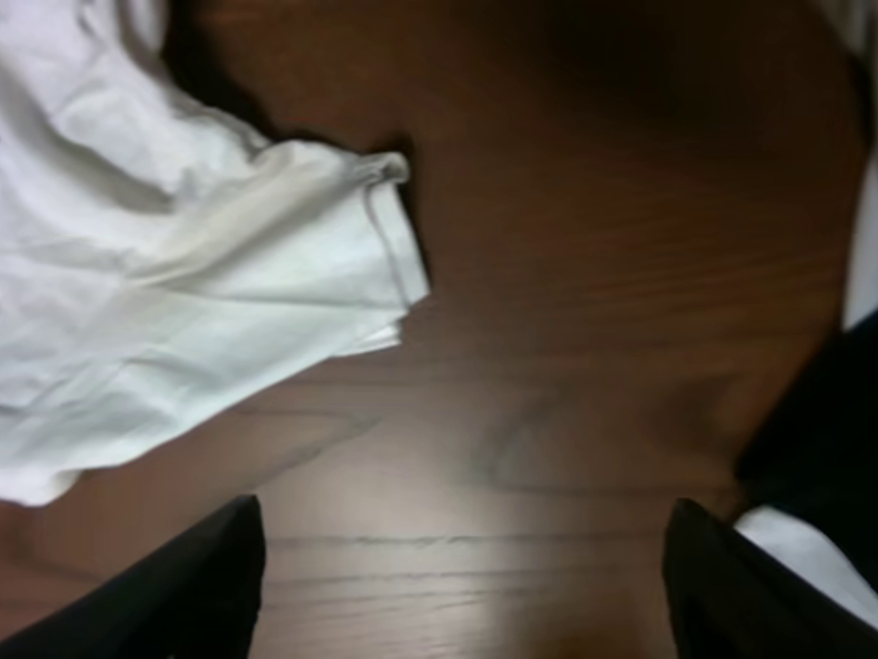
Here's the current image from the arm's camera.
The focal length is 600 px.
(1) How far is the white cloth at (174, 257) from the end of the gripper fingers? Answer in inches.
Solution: Roughly 8.8in.
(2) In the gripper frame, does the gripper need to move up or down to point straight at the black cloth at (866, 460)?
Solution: Shift down.
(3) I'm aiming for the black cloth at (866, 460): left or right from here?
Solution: Right, I think.
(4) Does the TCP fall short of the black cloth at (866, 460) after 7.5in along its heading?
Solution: No
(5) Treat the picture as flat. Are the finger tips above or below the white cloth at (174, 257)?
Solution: The finger tips appear below the white cloth at (174, 257) in the picture.
